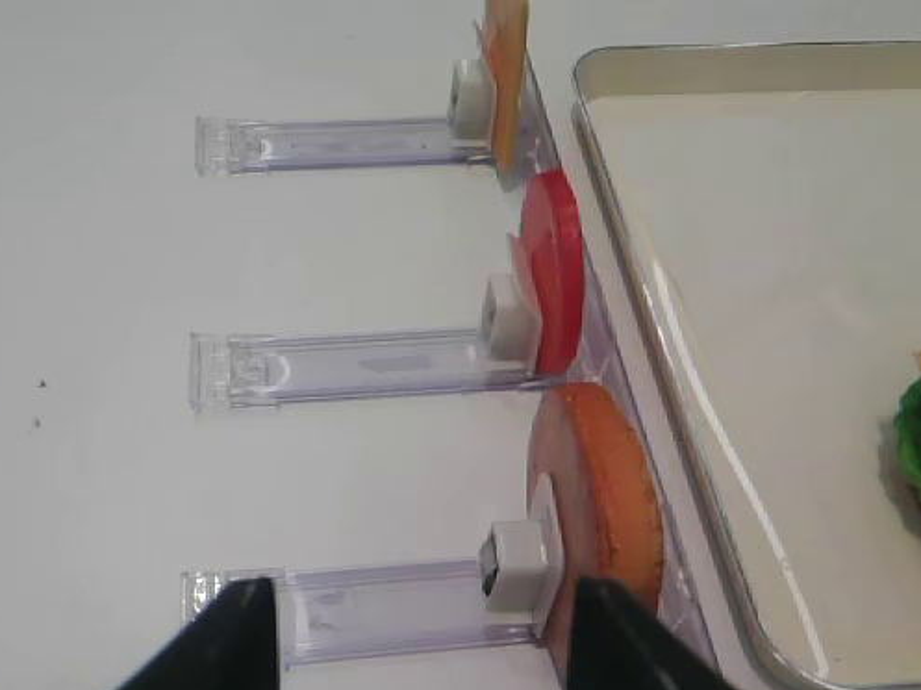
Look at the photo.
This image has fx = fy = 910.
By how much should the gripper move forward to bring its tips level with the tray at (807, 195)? 14.5 inches
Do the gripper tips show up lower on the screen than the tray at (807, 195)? yes
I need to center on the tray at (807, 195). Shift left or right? right
